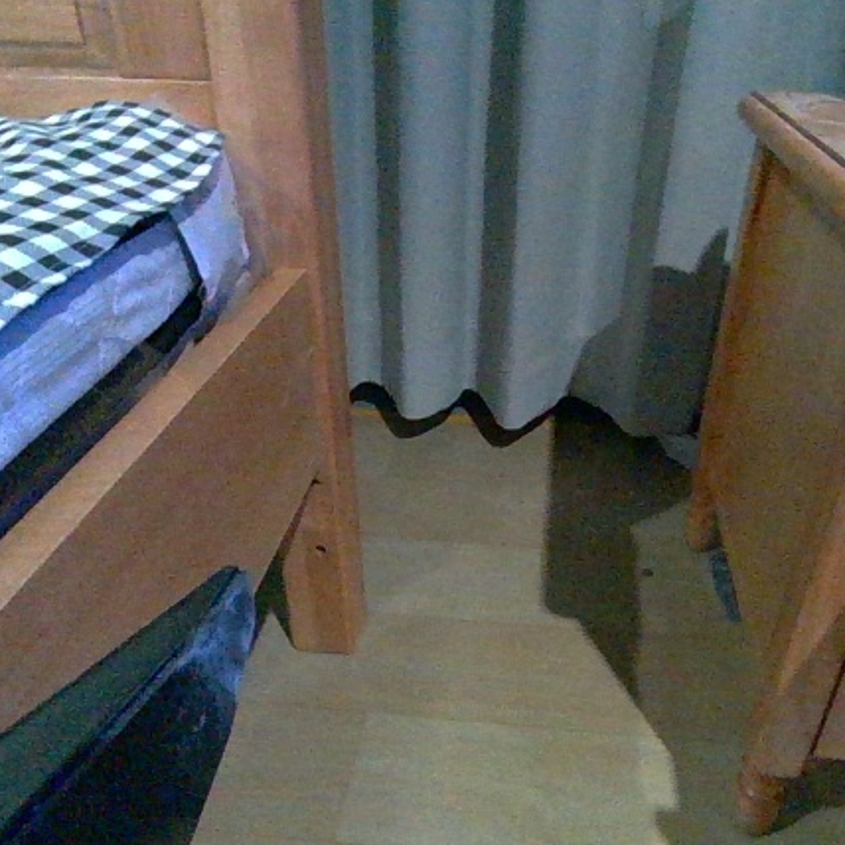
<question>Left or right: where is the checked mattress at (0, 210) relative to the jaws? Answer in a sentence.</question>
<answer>Relative to the end effector, the checked mattress at (0, 210) falls on the left.</answer>
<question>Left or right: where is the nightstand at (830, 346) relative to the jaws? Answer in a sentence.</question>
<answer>Relative to the end effector, the nightstand at (830, 346) falls on the right.</answer>
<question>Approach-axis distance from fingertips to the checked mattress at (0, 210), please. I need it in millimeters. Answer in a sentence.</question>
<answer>The along-axis distance from the fingertips to the checked mattress at (0, 210) works out to 258 millimeters.</answer>
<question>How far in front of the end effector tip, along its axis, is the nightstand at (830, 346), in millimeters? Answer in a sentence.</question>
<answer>Looking down the gripper's axis, the fingertips are behind the nightstand at (830, 346) by 355 millimeters.</answer>
